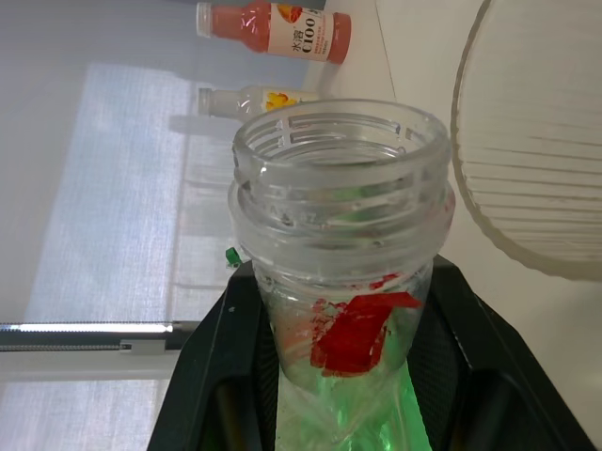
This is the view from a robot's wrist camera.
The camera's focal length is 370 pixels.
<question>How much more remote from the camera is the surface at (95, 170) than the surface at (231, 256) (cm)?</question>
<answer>49.3 cm.</answer>
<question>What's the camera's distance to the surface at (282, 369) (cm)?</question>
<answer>7.6 cm.</answer>
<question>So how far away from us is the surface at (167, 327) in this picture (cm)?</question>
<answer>70.7 cm.</answer>
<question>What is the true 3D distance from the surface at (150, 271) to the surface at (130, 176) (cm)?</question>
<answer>22.4 cm.</answer>
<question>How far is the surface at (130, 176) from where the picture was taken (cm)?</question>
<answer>82.4 cm.</answer>
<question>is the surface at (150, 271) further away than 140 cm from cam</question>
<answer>No.</answer>
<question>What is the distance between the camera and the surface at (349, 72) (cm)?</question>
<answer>48.0 cm.</answer>
